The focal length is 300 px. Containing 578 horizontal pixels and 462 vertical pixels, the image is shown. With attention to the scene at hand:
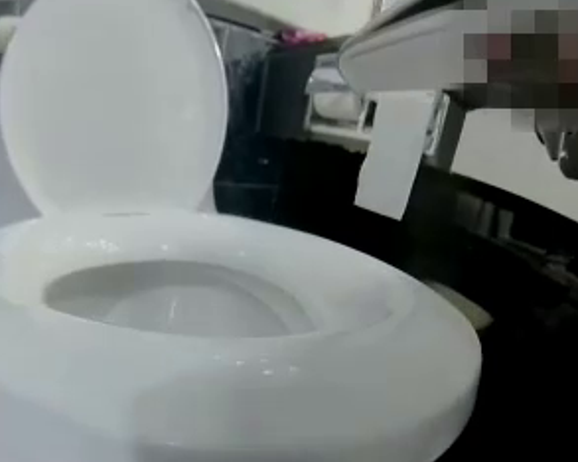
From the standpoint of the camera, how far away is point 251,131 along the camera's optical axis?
2.751 ft

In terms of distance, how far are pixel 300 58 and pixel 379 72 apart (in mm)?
659

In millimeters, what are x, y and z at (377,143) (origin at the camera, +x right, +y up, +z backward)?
(157, 157, -548)

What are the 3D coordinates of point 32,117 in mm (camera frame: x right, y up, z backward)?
(-343, 187, -333)

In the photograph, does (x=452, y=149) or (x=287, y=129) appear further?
(x=287, y=129)

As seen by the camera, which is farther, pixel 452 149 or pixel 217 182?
pixel 217 182

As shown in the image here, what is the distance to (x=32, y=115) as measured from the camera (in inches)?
13.09

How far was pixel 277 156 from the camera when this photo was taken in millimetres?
914

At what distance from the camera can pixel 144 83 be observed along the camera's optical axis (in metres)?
0.444

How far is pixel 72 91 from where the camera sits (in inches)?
14.60

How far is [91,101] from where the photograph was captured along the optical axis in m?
0.392

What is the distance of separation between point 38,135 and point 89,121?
0.256ft

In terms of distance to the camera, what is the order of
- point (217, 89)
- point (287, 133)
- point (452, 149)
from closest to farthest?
point (452, 149)
point (217, 89)
point (287, 133)

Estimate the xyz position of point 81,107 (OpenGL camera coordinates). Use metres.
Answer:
(-0.291, 0.203, -0.383)

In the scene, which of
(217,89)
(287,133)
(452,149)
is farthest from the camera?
(287,133)

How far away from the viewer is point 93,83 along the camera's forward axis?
0.392 m

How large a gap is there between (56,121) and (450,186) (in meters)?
0.622

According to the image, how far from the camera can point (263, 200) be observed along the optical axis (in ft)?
3.066

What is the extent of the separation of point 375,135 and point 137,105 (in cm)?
39.9

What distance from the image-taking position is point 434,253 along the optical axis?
0.776 meters

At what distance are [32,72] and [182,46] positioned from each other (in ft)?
0.785

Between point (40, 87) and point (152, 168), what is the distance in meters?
0.210
